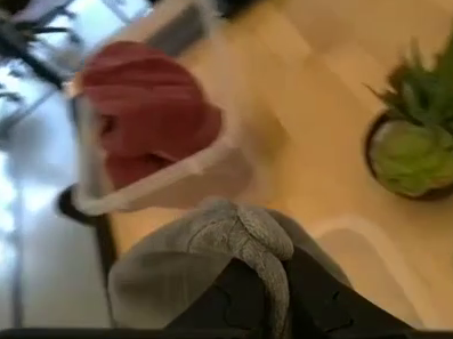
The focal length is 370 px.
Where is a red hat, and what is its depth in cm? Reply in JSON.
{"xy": [145, 106], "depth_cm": 34.5}
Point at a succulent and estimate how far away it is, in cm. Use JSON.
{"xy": [431, 152], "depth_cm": 30.0}
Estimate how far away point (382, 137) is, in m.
0.341
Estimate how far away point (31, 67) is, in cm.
200.3
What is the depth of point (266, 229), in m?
0.092
